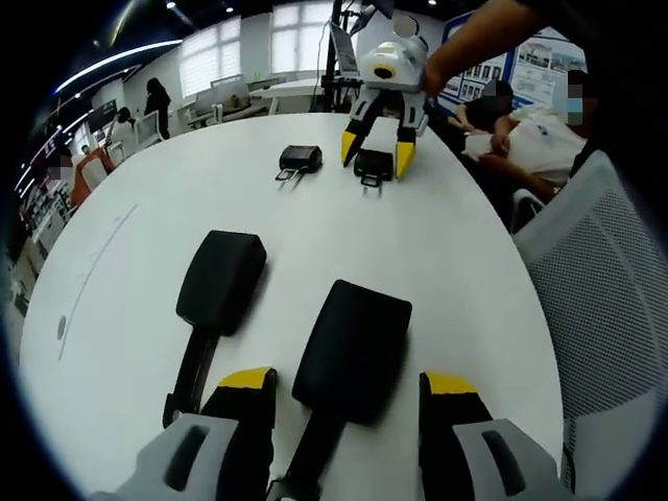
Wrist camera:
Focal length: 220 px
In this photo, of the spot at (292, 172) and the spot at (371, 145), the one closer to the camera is the spot at (292, 172).
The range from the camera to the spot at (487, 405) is 11.1 centimetres.
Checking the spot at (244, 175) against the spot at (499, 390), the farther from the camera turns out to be the spot at (244, 175).
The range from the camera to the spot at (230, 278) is 13.8 centimetres.
